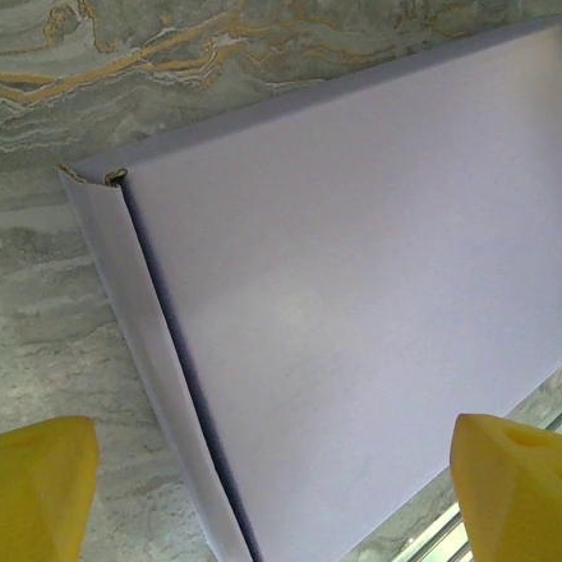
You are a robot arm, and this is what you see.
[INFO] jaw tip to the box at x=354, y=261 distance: 65 mm
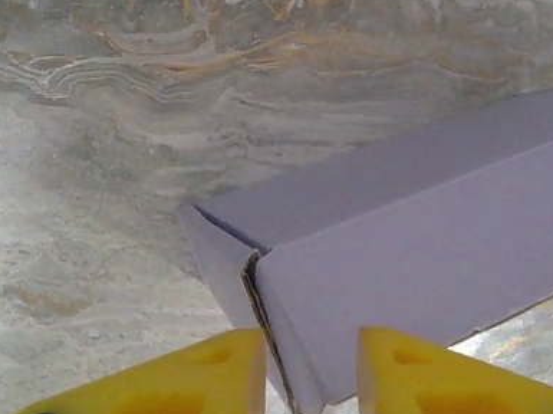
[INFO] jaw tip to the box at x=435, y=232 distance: 61 mm
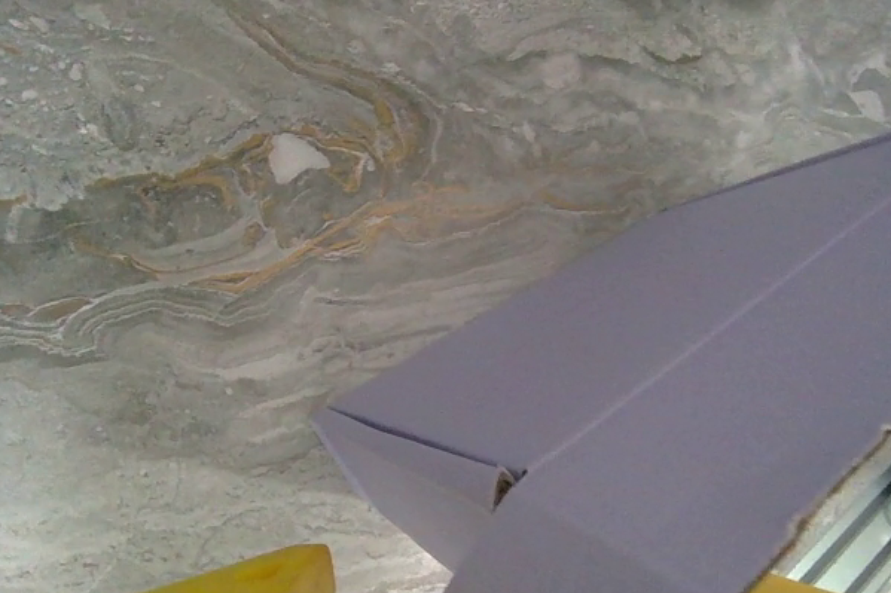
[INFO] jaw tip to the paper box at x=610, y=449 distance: 29 mm
